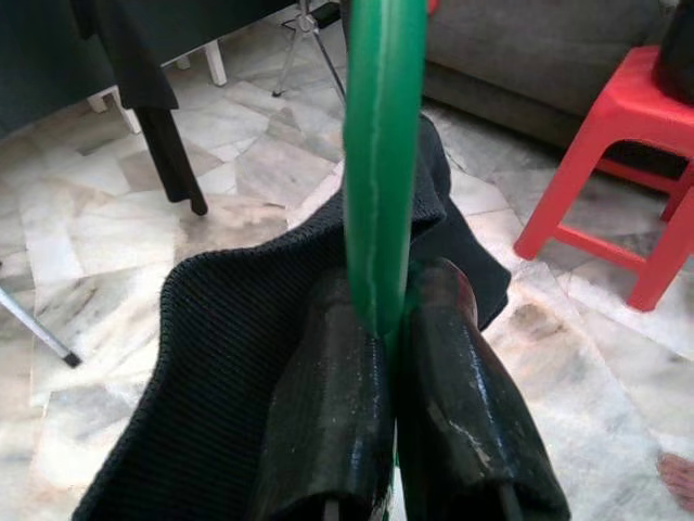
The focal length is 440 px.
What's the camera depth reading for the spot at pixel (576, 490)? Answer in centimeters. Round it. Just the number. 75
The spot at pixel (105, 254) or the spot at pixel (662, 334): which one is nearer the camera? spot at pixel (662, 334)
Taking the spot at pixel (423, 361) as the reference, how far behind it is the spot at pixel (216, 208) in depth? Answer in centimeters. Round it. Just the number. 111
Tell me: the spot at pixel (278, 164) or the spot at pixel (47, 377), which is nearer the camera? spot at pixel (47, 377)
